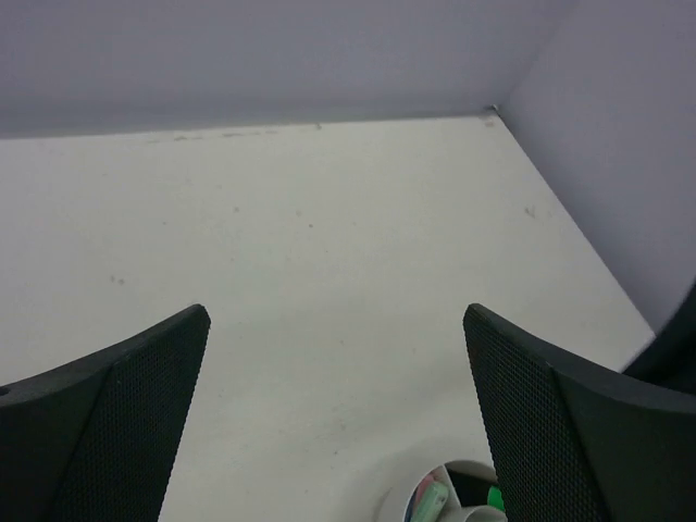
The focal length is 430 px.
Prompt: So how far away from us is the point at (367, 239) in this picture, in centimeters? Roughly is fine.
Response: 65 cm

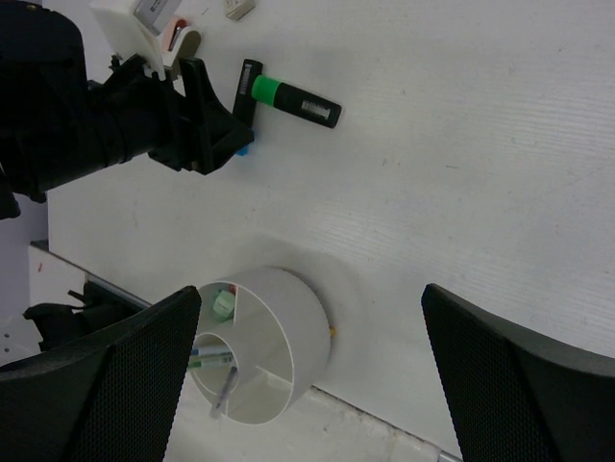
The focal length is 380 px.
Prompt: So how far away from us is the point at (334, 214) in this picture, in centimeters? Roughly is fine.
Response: 40 cm

